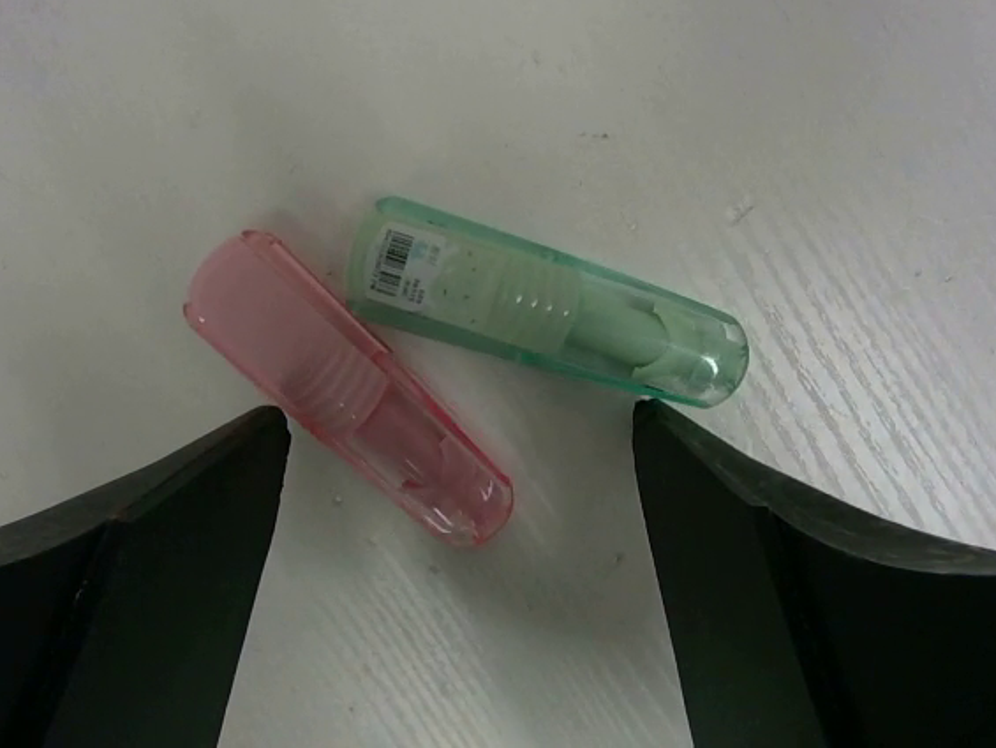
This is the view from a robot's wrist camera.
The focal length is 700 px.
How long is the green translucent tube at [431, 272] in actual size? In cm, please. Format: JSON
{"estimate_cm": 8.6}
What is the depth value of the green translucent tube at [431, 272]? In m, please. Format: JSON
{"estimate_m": 0.146}
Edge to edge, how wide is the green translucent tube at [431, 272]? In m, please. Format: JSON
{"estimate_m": 0.024}
